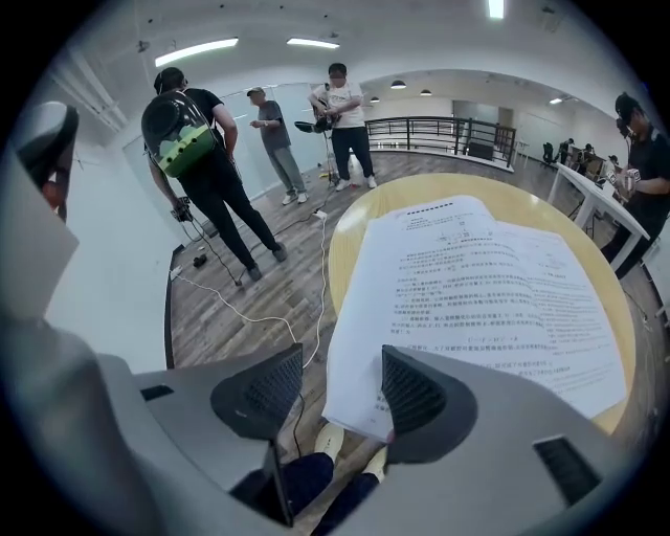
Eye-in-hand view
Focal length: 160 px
1. Compare the depth of the point at column 456, row 191 and the point at column 249, row 185; which is closer to the camera?
the point at column 456, row 191
2. Compare the depth of the point at column 294, row 208 and the point at column 426, row 195; which is closer to the camera?
the point at column 426, row 195
3. Compare the depth of the point at column 312, row 285 and the point at column 252, row 165; which is closer to the camera?
the point at column 312, row 285
4. The point at column 311, row 333 is how far from the camera? No need to be exact.
36 inches
5. Distance, the point at column 311, row 333 to the point at column 252, row 165? No need to be exact.
152 inches
